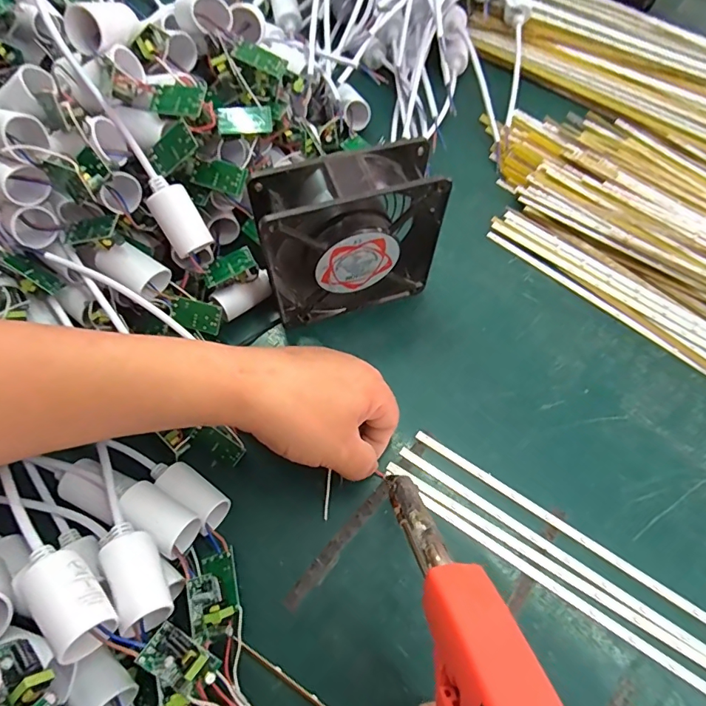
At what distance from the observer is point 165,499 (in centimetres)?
26.8

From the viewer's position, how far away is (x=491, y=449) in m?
0.32

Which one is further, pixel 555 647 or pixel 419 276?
pixel 419 276

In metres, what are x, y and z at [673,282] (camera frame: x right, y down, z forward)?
(0.262, -0.057, 0.377)

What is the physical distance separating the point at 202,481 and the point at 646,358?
34.3 centimetres

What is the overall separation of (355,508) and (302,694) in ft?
0.35

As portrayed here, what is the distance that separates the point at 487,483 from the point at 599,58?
47.3 cm

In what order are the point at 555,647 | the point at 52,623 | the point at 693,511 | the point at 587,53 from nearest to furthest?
the point at 52,623, the point at 555,647, the point at 693,511, the point at 587,53

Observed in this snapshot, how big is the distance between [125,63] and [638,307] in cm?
41.9

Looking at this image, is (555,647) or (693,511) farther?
(693,511)

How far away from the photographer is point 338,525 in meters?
0.30

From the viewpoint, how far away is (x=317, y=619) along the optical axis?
0.903ft

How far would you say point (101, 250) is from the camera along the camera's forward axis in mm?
329

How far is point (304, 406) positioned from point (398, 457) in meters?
0.11

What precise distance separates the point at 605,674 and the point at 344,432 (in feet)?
0.70

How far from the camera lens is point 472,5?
1.694ft

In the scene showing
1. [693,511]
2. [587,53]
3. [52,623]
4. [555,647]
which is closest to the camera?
[52,623]

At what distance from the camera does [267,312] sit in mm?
372

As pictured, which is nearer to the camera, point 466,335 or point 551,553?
point 551,553

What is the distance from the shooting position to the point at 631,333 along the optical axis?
37.0cm

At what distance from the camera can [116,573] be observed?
22.3 cm

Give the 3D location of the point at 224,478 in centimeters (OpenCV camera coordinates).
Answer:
(-8.8, 8.7, 31.4)

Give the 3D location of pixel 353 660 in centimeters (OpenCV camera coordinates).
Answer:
(0.0, 18.3, 26.5)
